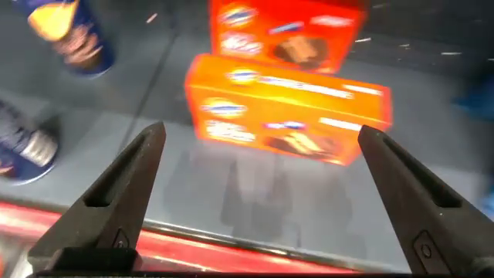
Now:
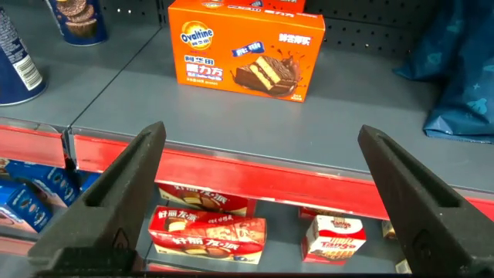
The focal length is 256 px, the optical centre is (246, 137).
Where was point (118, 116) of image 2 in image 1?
hidden
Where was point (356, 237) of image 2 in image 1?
hidden
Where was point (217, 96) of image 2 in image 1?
[244, 158]
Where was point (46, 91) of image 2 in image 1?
[60, 159]
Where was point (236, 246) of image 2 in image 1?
hidden
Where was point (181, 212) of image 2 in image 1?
hidden
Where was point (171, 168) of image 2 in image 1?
[200, 253]
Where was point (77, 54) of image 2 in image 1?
[85, 92]
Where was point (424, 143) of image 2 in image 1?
hidden
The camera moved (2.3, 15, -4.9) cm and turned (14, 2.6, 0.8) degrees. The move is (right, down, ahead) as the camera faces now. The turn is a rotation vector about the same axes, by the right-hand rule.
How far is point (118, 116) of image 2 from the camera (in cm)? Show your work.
Match in image 1: hidden, so can't triangulate
Depth ≈ 29.5 cm
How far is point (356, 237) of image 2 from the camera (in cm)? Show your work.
Match in image 1: hidden, so can't triangulate
Depth ≈ 51.1 cm
